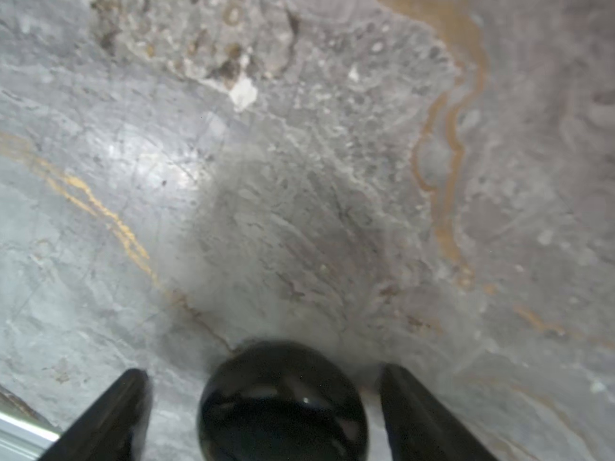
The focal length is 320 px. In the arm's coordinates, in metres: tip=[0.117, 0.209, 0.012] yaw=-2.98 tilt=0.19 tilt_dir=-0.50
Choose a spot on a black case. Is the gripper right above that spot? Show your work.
Black case: at (283, 416)
Where the gripper would land: (270, 384)
Error right in the image ≈ 0.005 m
Error up in the image ≈ -0.001 m
Image right, in the arm's axes = (cos(yaw), sin(yaw)) = (cos(-2.98), sin(-2.98)) = (-0.987, -0.161)
Image up, in the arm's axes = (-sin(yaw), cos(yaw)) = (0.161, -0.987)
Move = error right × image right + error up × image up = 0.005 × (-0.987, -0.161) + (-0.001) × (0.161, -0.987) = (-0.005, 0.000) m
Goal = tip + move = (0.117, 0.209) + (-0.005, 0.000) = (0.112, 0.209) m
Distance to move = √((-0.005)² + 0.000²) = 0.005 m
Lined up (within 0.02 m)? 0.005 < 0.02, so yes
